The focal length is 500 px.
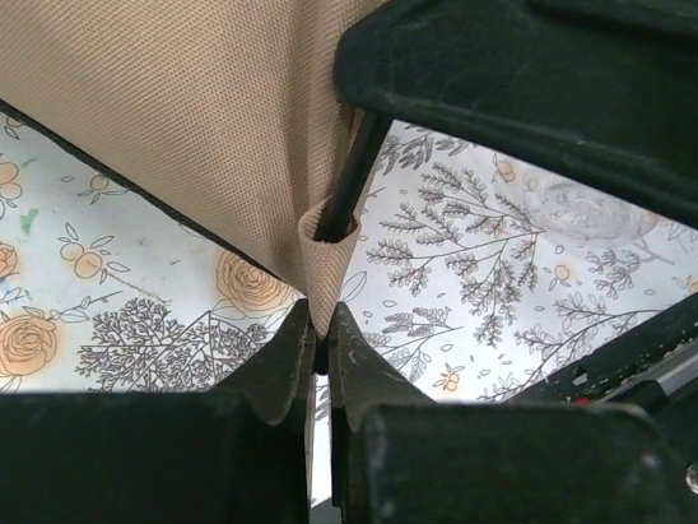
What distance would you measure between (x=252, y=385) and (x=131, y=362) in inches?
6.18

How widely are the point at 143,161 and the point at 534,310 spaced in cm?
21.7

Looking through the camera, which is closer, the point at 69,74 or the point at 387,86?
the point at 387,86

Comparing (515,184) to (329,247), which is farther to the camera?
(515,184)

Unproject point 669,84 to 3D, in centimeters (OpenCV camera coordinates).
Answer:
(4.8, -2.6, 7.5)

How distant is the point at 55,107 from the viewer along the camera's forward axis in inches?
5.51

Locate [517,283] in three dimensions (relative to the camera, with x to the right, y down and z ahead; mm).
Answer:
(93, 12, 278)

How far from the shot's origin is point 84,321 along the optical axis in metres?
0.217

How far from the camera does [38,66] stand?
129mm

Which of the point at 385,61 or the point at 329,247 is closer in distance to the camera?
the point at 385,61

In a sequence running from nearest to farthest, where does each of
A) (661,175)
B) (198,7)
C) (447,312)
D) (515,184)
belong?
(661,175) < (198,7) < (447,312) < (515,184)

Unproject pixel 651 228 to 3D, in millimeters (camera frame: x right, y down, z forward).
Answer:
(188, -21, 313)

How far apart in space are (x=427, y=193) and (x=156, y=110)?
7.12 inches

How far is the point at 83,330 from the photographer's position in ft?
0.707

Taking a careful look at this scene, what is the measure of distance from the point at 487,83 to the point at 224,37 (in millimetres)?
68

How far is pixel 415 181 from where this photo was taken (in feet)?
0.921

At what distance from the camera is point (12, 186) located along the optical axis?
0.224 metres

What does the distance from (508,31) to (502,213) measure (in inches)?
8.62

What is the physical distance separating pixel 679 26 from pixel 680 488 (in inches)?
2.52

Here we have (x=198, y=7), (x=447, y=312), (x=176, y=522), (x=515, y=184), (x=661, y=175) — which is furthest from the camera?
(x=515, y=184)

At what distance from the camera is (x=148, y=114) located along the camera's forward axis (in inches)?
5.03

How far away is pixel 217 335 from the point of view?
0.230 m

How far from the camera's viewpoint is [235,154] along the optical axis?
0.437ft
